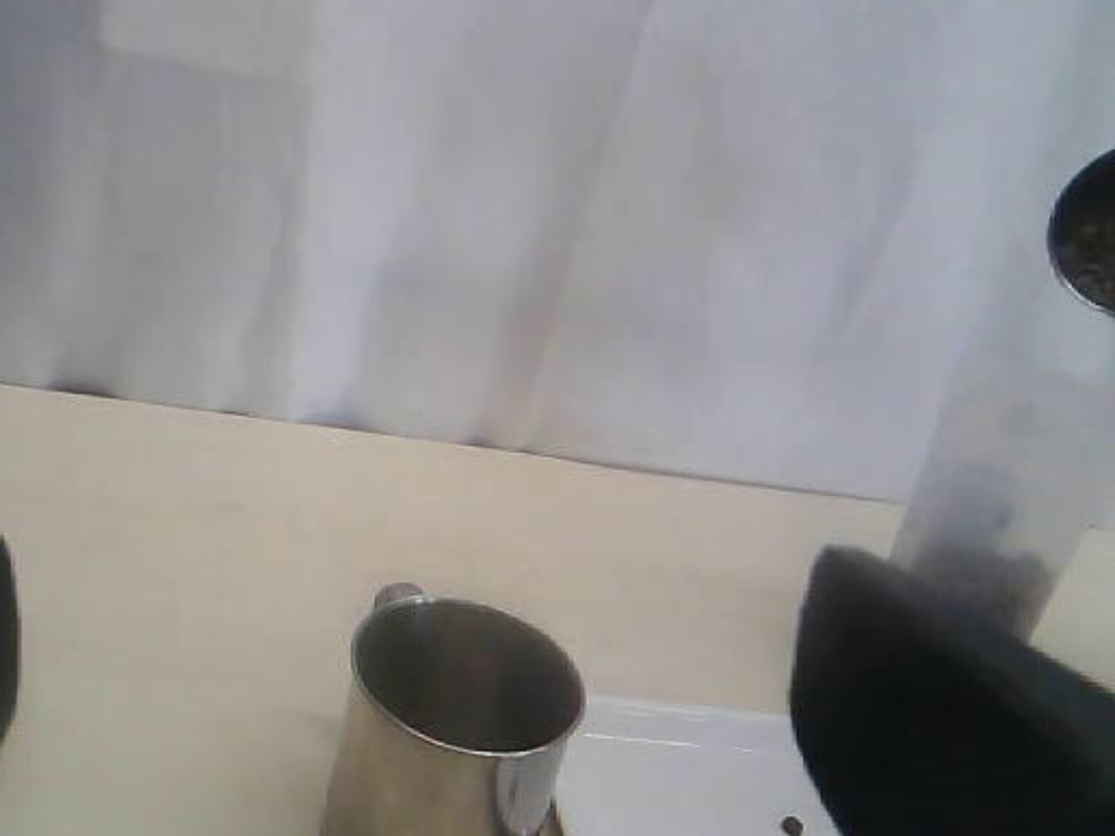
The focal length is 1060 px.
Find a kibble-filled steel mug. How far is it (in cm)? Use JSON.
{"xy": [468, 702], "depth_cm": 40.8}
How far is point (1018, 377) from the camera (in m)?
0.520
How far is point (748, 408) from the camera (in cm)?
73.9
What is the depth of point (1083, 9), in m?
0.656
